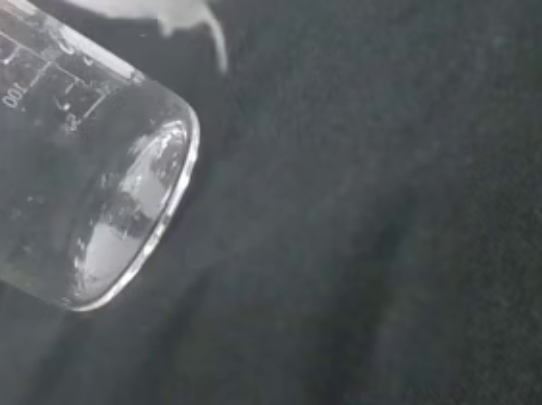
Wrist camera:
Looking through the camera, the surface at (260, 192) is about 9.7 in away.
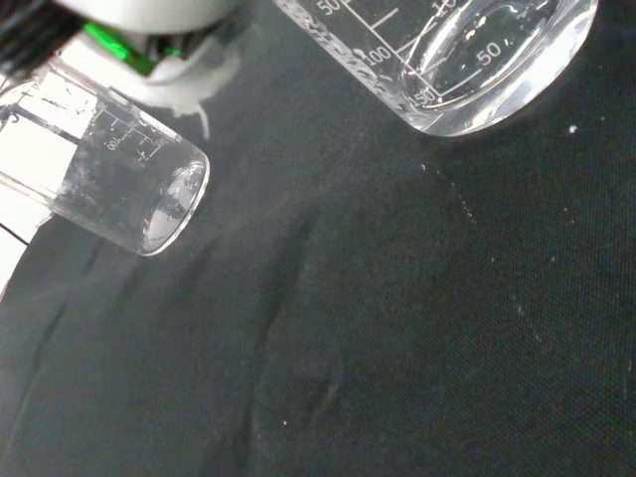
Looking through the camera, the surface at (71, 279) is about 15.6 in away.
